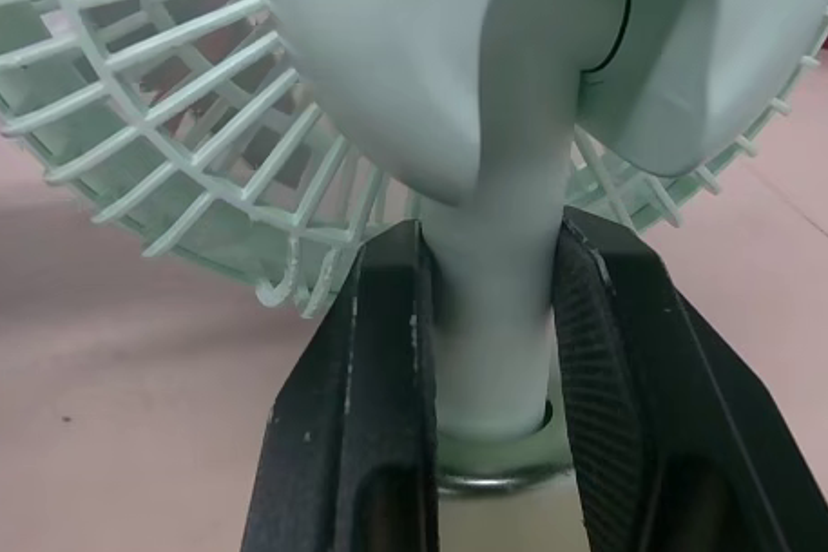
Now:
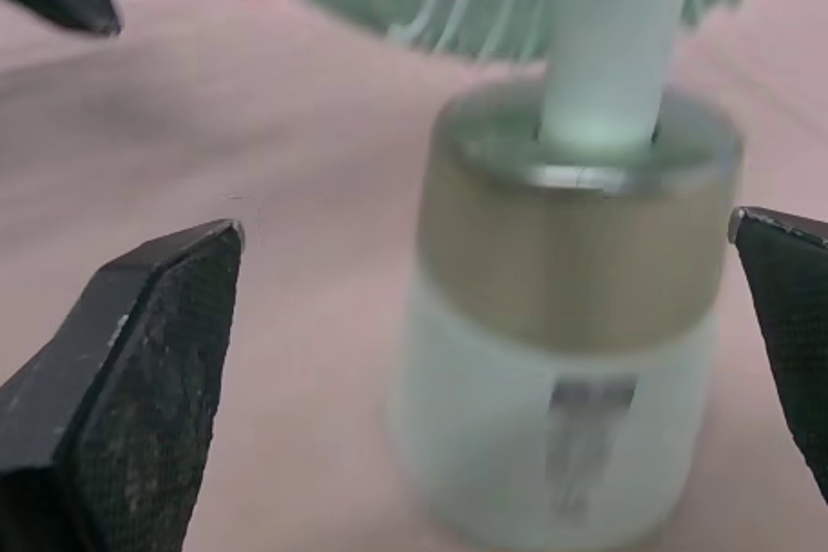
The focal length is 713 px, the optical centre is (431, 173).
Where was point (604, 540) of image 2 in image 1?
out of view
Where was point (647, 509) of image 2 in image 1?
out of view
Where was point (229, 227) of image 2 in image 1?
on the gripper
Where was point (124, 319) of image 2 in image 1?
on the gripper
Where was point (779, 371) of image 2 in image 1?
on the gripper
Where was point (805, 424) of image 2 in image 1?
on the gripper
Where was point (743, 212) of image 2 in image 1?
on the gripper
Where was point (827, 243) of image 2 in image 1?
on the gripper
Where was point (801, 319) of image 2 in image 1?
on the gripper
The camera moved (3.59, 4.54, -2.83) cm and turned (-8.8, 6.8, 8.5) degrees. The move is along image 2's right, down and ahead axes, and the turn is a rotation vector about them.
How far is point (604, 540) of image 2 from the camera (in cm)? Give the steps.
In image 1: out of view, so can't triangulate
Depth by eye ≈ 15.0 cm
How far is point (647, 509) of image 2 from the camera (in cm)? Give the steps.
In image 1: out of view, so can't triangulate
Depth by eye ≈ 14.8 cm
